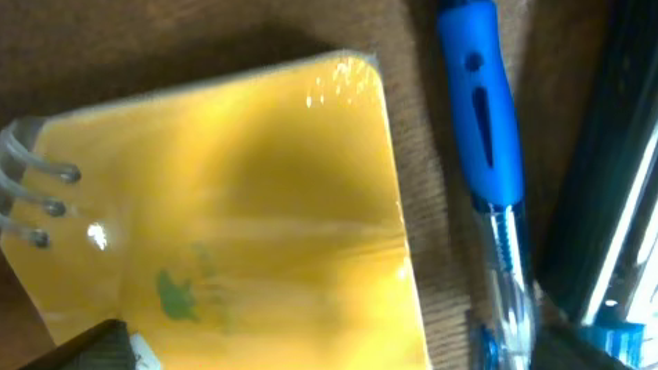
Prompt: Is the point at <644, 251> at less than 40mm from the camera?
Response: No

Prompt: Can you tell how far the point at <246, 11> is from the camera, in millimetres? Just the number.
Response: 88

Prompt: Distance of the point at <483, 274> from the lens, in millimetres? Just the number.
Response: 107

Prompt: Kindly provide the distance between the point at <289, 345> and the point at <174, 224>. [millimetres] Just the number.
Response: 36

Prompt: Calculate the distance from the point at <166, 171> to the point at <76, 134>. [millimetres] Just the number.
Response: 17

